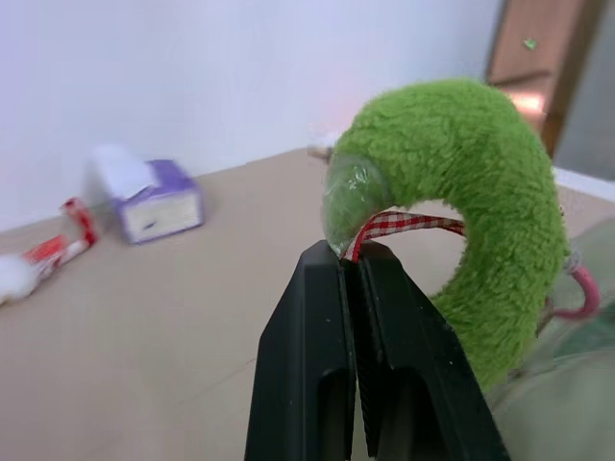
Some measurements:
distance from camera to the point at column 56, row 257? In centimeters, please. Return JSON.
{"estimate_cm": 41.4}
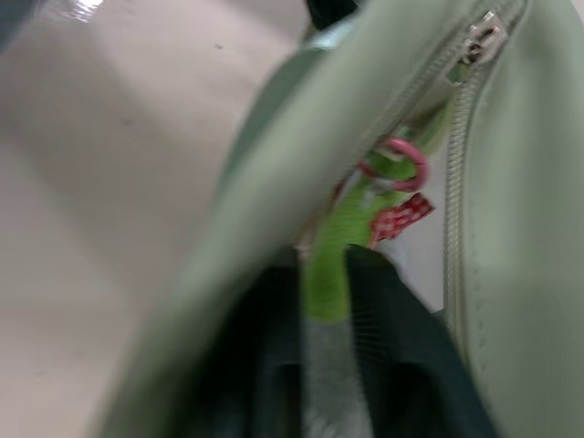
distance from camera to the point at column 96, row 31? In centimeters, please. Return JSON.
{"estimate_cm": 22.4}
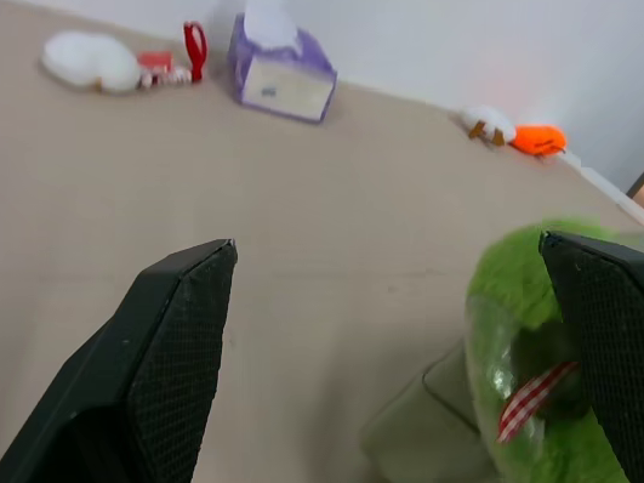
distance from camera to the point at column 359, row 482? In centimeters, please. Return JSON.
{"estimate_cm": 20.7}
